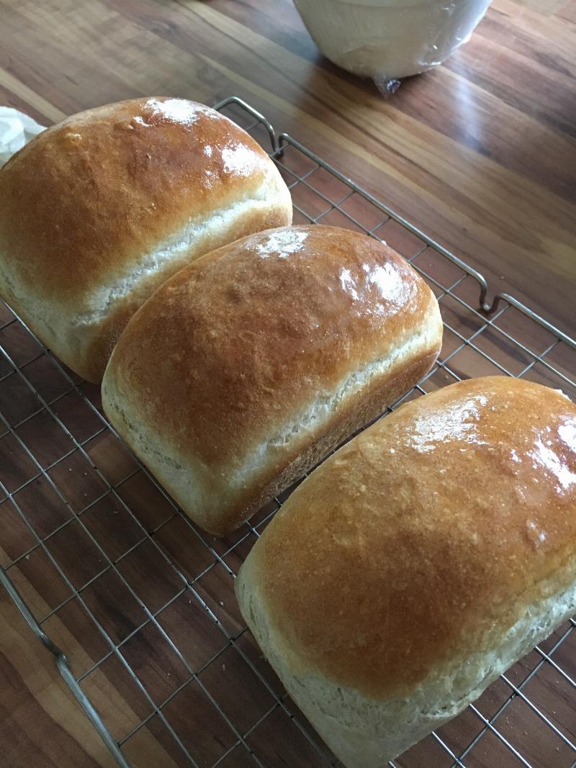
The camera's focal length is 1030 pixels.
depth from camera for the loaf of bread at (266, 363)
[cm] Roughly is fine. ~56 centimeters.
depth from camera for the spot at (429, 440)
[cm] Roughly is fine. ~53 centimeters.
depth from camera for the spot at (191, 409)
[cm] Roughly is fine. ~55 centimeters.
